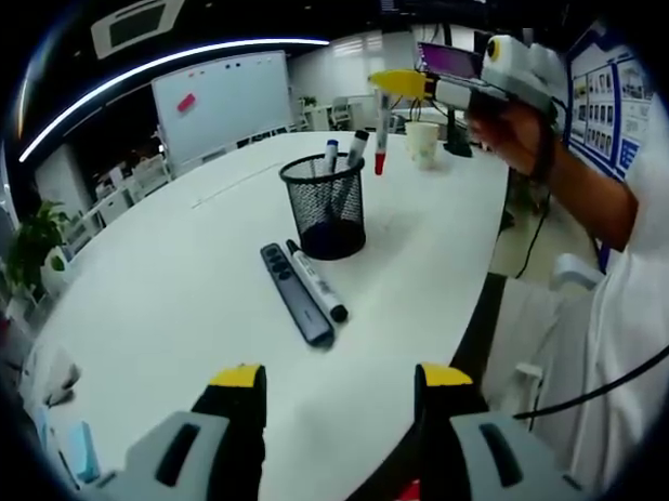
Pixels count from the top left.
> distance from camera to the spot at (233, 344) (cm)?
18.0
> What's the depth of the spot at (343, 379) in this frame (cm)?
14.7
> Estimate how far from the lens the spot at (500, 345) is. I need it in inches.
9.5
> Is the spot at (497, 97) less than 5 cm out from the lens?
no
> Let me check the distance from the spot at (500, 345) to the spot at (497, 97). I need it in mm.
312
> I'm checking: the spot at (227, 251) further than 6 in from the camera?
yes
